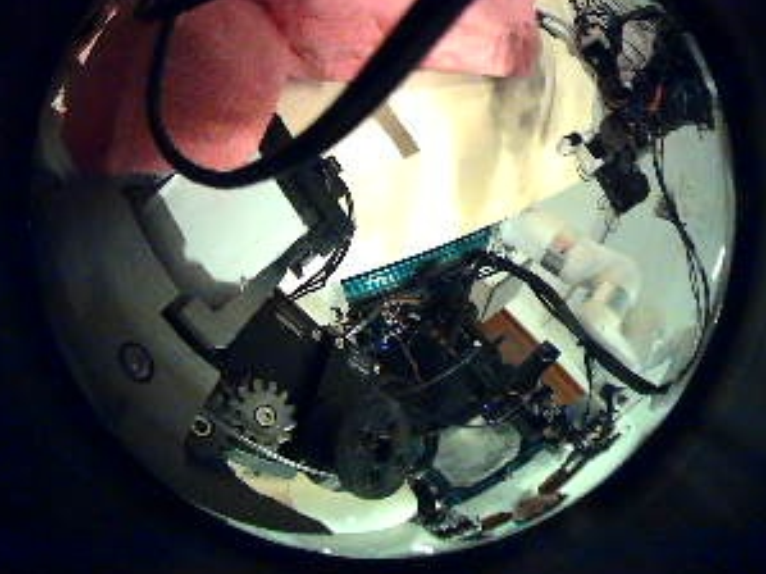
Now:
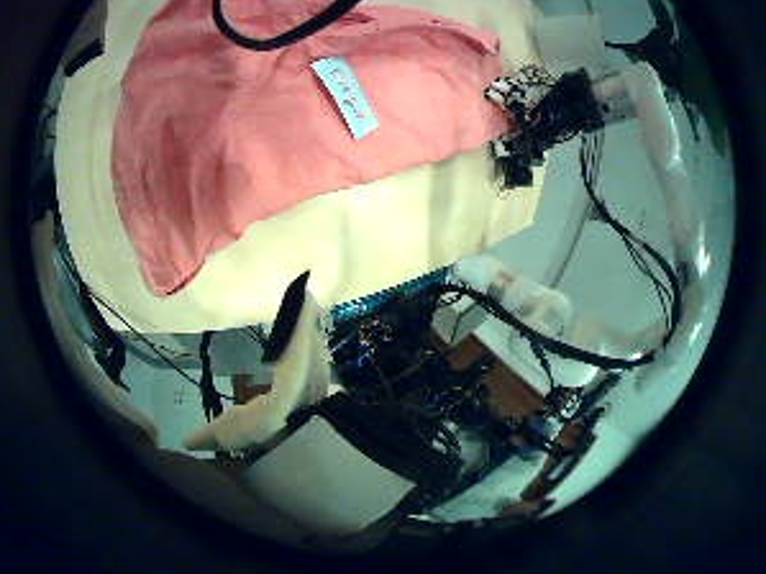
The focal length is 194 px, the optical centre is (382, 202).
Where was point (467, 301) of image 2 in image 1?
[504, 274]
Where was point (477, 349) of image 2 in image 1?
[509, 325]
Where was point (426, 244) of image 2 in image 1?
[473, 189]
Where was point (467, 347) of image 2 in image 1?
[500, 323]
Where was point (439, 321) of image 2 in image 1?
[470, 294]
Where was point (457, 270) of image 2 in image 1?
[504, 231]
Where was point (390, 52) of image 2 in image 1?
out of view
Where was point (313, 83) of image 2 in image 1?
out of view
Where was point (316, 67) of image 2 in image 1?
out of view
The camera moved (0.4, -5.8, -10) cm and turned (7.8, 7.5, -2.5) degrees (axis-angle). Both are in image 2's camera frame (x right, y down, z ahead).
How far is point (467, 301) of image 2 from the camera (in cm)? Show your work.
Same point in image 1: (504, 274)
Lens distortion: too large to triangulate
Estimated depth ~ 109.5 cm
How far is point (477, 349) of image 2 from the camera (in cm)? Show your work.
Same point in image 1: (509, 325)
Lens distortion: too large to triangulate
Estimated depth ~ 119.0 cm
